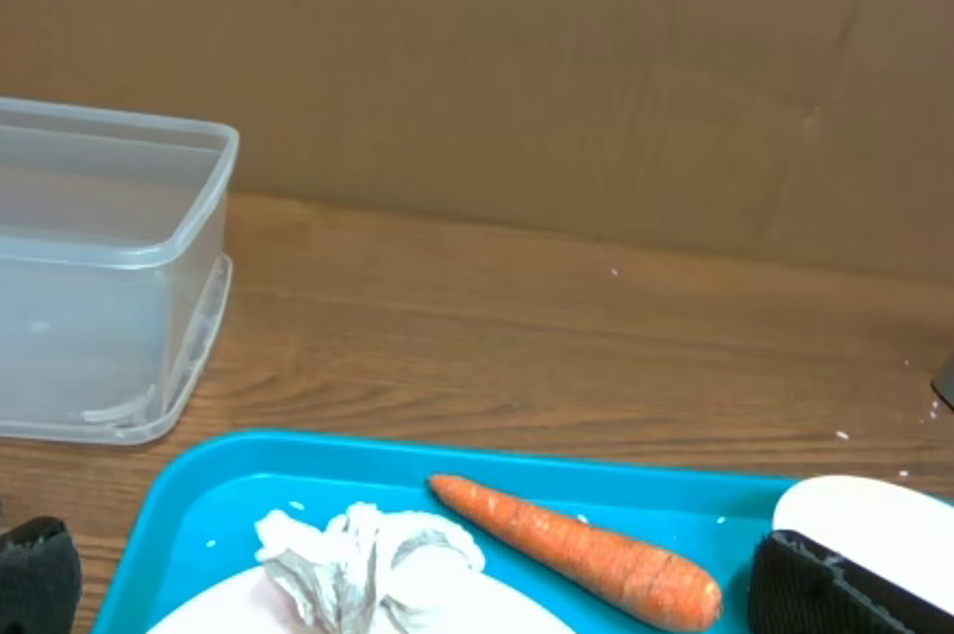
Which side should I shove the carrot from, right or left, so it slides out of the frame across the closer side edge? Left.
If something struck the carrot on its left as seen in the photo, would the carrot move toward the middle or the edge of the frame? The edge.
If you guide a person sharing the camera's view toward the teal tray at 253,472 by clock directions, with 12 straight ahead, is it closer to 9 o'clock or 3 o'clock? 9 o'clock.
